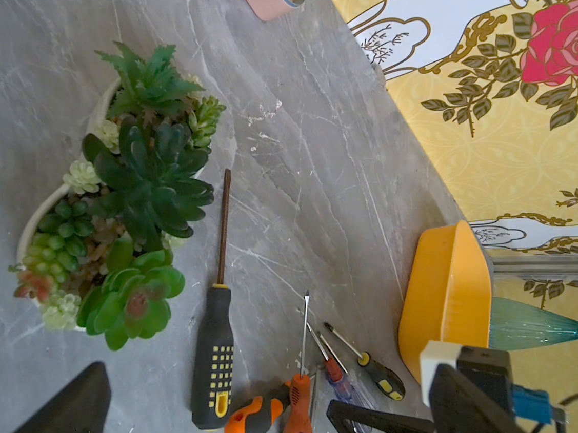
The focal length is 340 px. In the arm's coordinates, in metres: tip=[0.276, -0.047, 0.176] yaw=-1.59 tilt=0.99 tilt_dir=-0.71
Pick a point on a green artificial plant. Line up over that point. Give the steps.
Green artificial plant: at (123, 311)
Going straight down, the gripper lands at: (109, 333)
Gap right in the picture ≈ 0.005 m
Gap up in the picture ≈ 0.010 m
Picture right, in the arm's axes = (cos(yaw), sin(yaw)) = (cos(-1.59), sin(-1.59)) = (-0.019, -1.000)
Picture up, in the arm's axes = (-sin(yaw), cos(yaw)) = (1.000, -0.019)
Move = gap right × picture right + gap up × picture up = 0.005 × (-0.019, -1.000) + 0.010 × (1.000, -0.019) = (0.010, -0.005) m
New position = tip + move = (0.276, -0.047) + (0.010, -0.005) = (0.286, -0.052) m
Length of the move = √(0.010² + (-0.005)²) = 0.011 m
Lined up before moving (within 0.02 m)? 0.011 < 0.02, so yes
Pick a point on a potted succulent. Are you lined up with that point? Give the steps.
Potted succulent: at (103, 234)
Going straight down, the gripper lands at: (109, 333)
Gap right in the picture ≈ -0.004 m
Gap up in the picture ≈ 0.049 m
Picture right, in the arm's axes = (cos(yaw), sin(yaw)) = (cos(-1.59), sin(-1.59)) = (-0.019, -1.000)
Picture up, in the arm's axes = (-sin(yaw), cos(yaw)) = (1.000, -0.019)
Move = gap right × picture right + gap up × picture up = -0.004 × (-0.019, -1.000) + 0.049 × (1.000, -0.019) = (0.049, 0.003) m
New position = tip + move = (0.276, -0.047) + (0.049, 0.003) = (0.325, -0.044) m
Length of the move = √(0.049² + 0.003²) = 0.049 m
Lined up (within 0.02 m)? 0.049 ≥ 0.02, so no
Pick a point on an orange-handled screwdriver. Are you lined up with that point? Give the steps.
Orange-handled screwdriver: at (298, 386)
Going straight down, the gripper lands at: (109, 333)
Gap right in the picture ≈ 0.187 m
Gap up in the picture ≈ -0.064 m
Picture right, in the arm's axes = (cos(yaw), sin(yaw)) = (cos(-1.59), sin(-1.59)) = (-0.019, -1.000)
Picture up, in the arm's axes = (-sin(yaw), cos(yaw)) = (1.000, -0.019)
Move = gap right × picture right + gap up × picture up = 0.187 × (-0.019, -1.000) + (-0.064) × (1.000, -0.019) = (-0.068, -0.186) m
New position = tip + move = (0.276, -0.047) + (-0.068, -0.186) = (0.208, -0.233) m
Length of the move = √((-0.068)² + (-0.186)²) = 0.198 m
Lined up (within 0.02 m)? 0.198 ≥ 0.02, so no
